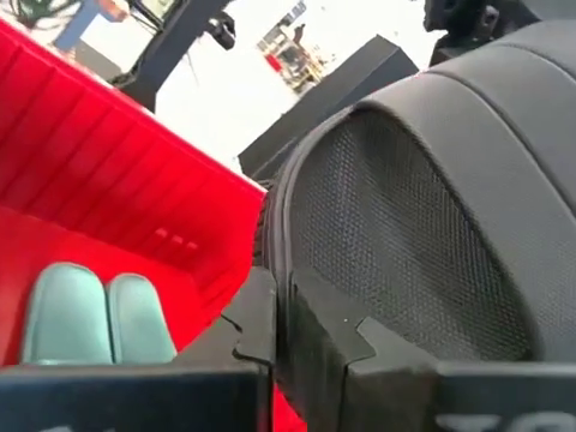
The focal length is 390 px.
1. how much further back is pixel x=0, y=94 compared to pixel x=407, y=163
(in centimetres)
approximately 21 cm
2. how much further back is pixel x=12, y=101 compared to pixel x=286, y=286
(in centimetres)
approximately 26 cm
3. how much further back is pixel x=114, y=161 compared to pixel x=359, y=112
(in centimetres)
approximately 31 cm
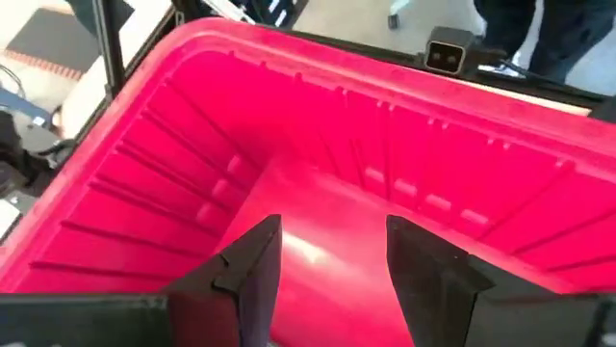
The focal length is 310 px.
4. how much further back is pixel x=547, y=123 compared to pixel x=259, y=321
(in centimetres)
approximately 9 cm
